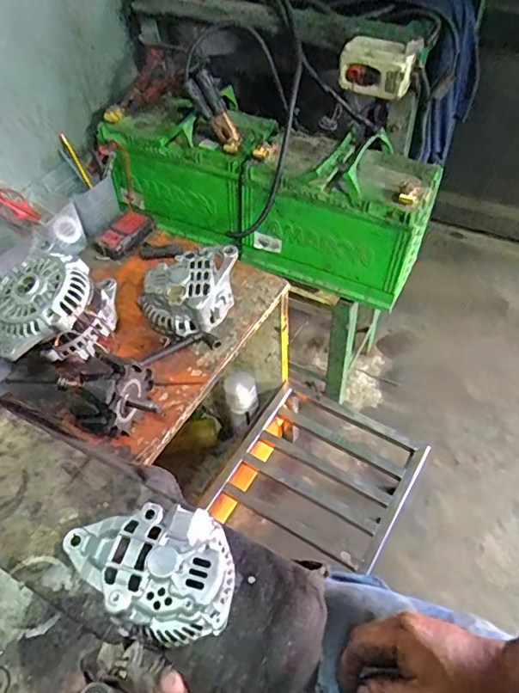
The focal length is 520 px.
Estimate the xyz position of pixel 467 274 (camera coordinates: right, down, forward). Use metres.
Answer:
(0.607, -0.210, 1.519)

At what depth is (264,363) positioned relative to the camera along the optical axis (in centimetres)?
105.0

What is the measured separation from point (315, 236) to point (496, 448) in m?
0.681

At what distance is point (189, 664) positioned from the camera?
471 millimetres

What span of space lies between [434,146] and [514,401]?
652 millimetres

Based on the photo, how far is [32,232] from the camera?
0.854 meters

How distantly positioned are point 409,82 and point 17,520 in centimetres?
79.2

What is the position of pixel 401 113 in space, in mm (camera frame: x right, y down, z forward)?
(230, -377, 840)

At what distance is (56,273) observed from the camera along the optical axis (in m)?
0.697

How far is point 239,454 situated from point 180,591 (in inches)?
21.72

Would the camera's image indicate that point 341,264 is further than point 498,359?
No

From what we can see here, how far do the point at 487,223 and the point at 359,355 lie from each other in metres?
0.618

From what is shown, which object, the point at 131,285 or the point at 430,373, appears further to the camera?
the point at 430,373

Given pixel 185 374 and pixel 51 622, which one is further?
pixel 185 374

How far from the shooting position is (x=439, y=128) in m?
0.914

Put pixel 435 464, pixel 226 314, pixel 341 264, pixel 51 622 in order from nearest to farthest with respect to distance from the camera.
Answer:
pixel 51 622
pixel 226 314
pixel 341 264
pixel 435 464

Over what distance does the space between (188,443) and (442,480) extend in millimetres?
562

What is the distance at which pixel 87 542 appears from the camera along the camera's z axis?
1.628ft

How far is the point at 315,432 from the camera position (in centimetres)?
100.2

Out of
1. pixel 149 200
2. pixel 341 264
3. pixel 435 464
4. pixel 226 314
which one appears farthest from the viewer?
pixel 435 464

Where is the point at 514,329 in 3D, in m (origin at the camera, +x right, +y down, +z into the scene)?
(0.684, -0.045, 1.396)

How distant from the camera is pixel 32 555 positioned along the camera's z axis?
53.9 cm

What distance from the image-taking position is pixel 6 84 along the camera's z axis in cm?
82.4
